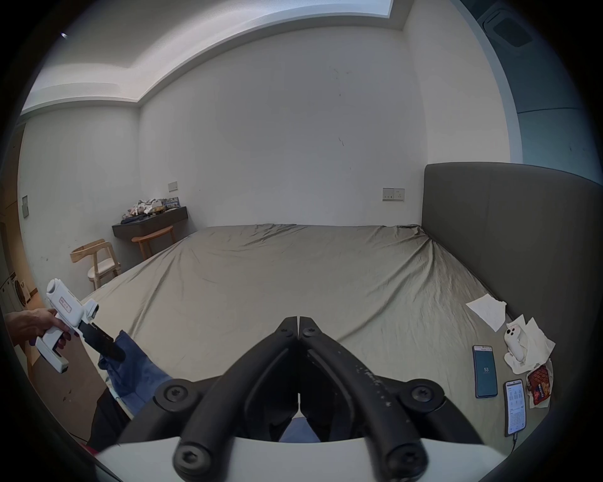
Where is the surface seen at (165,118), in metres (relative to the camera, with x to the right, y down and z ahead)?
(-1.577, -1.422, 1.328)

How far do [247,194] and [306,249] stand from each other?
0.823 metres

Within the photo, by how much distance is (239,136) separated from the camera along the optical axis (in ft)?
4.237

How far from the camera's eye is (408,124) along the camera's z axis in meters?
0.986

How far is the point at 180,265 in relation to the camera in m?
0.876

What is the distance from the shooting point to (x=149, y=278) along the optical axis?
2.390 ft

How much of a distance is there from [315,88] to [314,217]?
1049 mm

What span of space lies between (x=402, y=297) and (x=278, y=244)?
0.752 metres

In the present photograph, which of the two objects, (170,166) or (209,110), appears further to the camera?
(170,166)

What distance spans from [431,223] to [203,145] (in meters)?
2.027

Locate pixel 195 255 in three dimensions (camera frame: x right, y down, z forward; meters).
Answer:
(-0.668, 0.089, 1.000)

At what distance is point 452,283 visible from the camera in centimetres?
53.9

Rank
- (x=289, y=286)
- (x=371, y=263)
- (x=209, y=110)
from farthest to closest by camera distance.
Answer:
(x=209, y=110)
(x=371, y=263)
(x=289, y=286)

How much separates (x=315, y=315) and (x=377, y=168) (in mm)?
1134

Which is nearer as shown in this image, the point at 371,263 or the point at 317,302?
the point at 317,302

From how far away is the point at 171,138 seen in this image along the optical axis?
4.611ft

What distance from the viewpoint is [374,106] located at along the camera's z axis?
3.280 ft

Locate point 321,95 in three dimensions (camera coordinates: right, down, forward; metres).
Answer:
(0.152, -1.102, 1.051)

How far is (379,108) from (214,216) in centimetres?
172.6

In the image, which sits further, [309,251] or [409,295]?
[309,251]

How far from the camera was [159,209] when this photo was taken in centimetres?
143.4

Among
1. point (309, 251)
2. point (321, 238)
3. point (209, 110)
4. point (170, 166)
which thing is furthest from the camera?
point (170, 166)

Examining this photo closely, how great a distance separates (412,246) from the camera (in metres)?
0.909
